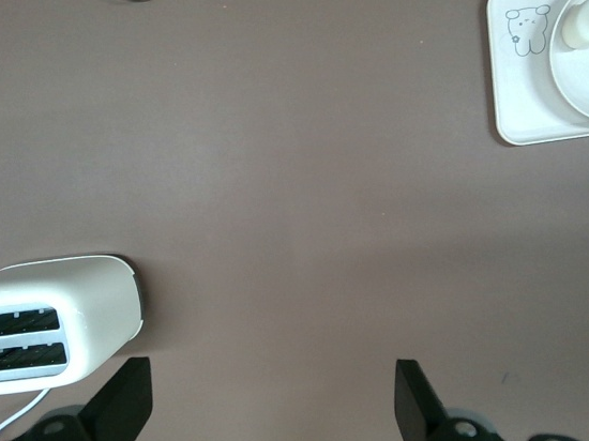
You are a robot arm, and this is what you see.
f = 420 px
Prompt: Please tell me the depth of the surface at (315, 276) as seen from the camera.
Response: Roughly 24.2 in from the viewpoint.

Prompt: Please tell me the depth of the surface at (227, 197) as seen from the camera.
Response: Roughly 23.8 in from the viewpoint.

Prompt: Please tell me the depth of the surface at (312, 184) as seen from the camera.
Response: Roughly 23.6 in from the viewpoint.

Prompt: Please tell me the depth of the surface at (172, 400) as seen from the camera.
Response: Roughly 25.2 in from the viewpoint.

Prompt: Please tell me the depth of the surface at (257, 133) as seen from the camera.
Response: Roughly 23.3 in from the viewpoint.

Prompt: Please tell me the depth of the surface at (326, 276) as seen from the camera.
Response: Roughly 24.1 in from the viewpoint.

